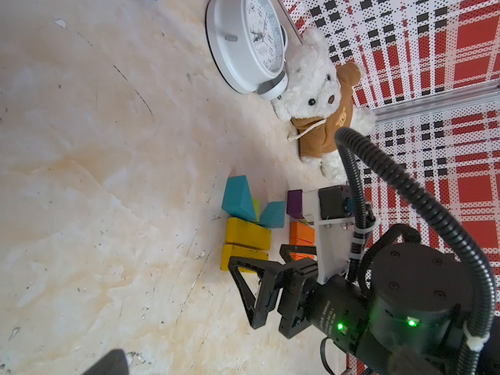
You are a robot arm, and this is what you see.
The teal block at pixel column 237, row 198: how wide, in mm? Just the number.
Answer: 38
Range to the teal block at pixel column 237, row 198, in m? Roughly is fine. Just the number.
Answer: 0.33
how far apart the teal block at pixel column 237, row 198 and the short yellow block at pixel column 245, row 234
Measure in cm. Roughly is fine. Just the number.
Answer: 5
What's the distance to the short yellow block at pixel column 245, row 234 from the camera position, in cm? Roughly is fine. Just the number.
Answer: 36
